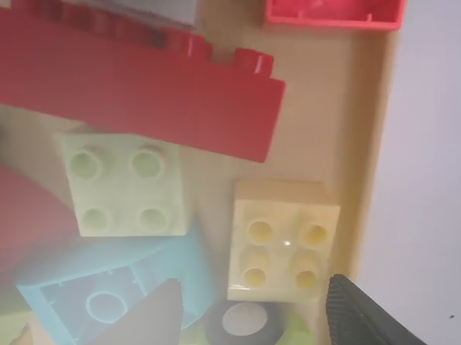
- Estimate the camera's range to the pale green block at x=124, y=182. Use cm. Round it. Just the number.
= 9
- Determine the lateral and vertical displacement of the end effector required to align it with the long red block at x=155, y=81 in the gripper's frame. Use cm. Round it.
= left by 2, then up by 6
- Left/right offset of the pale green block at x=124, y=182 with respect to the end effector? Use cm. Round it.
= left by 4
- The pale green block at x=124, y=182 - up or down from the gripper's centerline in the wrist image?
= up
